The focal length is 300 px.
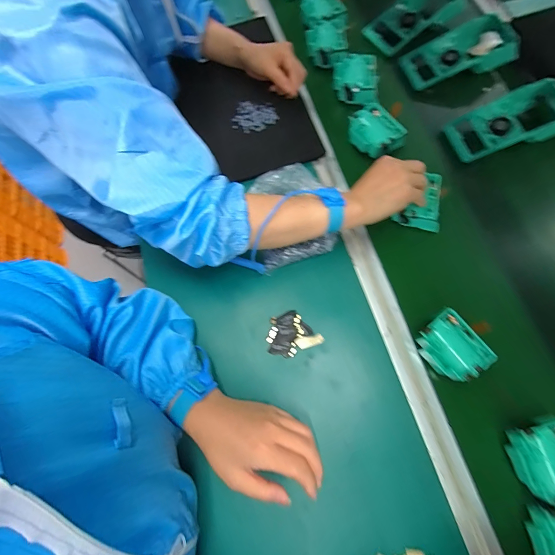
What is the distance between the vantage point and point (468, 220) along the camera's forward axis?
1.865ft

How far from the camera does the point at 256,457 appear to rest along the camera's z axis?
0.955 ft

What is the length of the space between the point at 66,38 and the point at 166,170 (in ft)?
0.41

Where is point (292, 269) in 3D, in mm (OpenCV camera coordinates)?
(22, -11, 433)

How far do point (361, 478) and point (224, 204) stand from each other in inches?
13.98

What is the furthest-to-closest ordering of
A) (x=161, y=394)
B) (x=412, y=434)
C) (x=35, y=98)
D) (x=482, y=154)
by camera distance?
(x=482, y=154), (x=412, y=434), (x=161, y=394), (x=35, y=98)

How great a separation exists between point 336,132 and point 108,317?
0.52 meters

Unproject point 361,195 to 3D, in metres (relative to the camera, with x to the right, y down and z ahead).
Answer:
(0.110, -0.108, 0.389)

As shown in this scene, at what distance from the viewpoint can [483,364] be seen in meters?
0.35

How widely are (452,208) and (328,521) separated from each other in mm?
550

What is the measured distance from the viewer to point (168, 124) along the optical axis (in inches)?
11.56

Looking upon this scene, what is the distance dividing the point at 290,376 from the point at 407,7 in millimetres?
732

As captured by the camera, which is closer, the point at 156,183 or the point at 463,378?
the point at 156,183

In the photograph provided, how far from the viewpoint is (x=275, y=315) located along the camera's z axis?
416mm

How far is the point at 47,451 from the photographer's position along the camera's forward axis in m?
0.20

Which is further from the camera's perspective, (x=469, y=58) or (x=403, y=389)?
(x=469, y=58)

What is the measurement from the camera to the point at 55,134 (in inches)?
11.47

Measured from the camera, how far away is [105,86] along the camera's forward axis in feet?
0.85

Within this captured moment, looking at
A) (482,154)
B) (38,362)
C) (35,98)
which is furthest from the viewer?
(482,154)

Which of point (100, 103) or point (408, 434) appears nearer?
point (100, 103)

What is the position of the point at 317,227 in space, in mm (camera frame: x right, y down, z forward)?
(48, -60, 355)

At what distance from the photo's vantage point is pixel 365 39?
1.910ft

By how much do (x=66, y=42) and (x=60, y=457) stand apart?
0.32m
